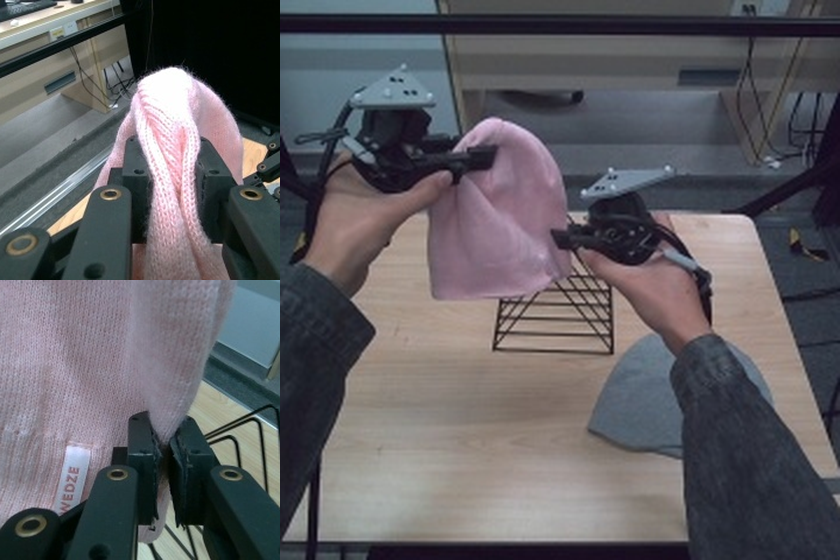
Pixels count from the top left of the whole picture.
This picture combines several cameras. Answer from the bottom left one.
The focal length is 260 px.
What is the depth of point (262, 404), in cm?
129.7
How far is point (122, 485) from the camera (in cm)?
6.6
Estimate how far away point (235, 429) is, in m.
0.436
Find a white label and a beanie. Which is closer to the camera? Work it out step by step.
White label: pixel (73, 479), depth ≈ 14.0 cm
Beanie: pixel (35, 363), depth ≈ 11.8 cm
Compare the depths: 11.8 < 14.0
Closer to the camera: beanie
